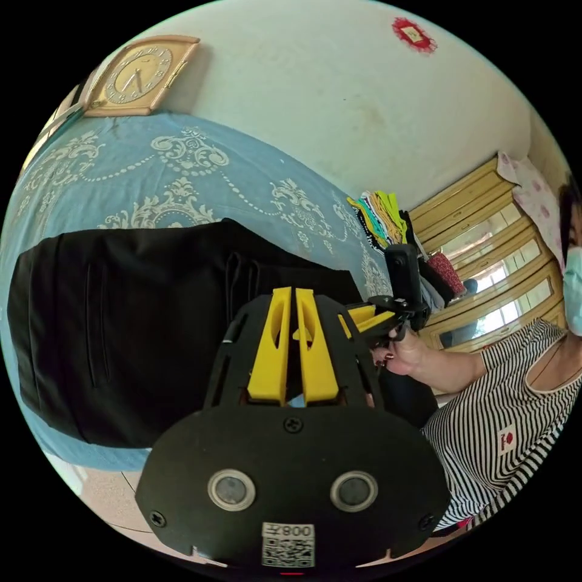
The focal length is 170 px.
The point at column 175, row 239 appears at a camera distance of 9 inches.
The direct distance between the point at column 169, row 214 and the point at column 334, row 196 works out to 40 inches.
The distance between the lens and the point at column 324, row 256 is 23 inches.
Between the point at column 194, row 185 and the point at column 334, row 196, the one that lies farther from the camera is the point at column 334, row 196.
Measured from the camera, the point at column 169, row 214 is 11 inches away.
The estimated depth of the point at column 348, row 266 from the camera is 27 inches.
